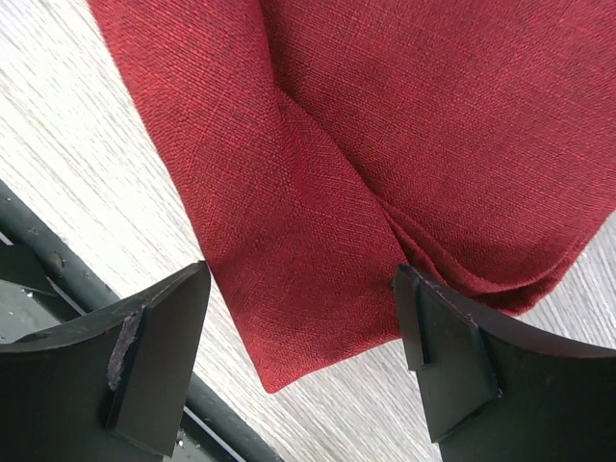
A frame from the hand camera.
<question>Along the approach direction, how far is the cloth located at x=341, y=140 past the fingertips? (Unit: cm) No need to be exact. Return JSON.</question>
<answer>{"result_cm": 4}</answer>
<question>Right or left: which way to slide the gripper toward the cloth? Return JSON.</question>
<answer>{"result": "right"}</answer>
